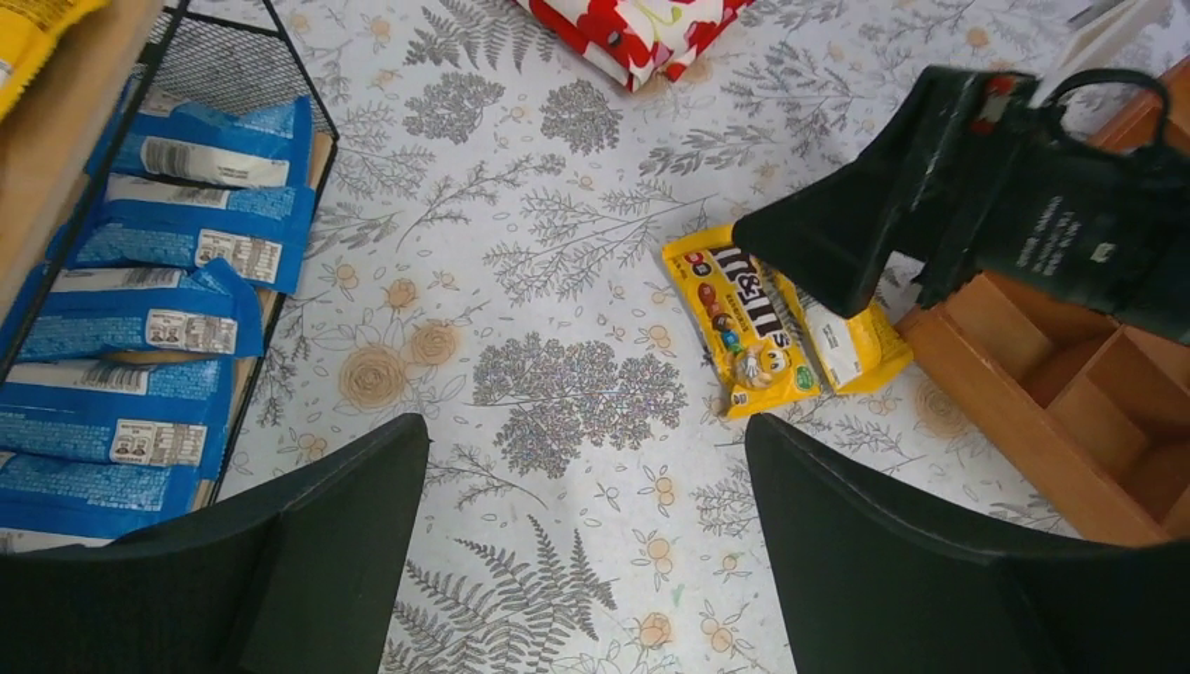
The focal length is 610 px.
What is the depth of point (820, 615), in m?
0.103
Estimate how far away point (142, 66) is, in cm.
23.7
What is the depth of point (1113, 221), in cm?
21.9
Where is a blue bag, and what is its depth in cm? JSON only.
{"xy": [112, 309], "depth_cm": 31.6}
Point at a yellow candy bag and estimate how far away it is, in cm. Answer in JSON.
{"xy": [762, 364], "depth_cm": 36.7}
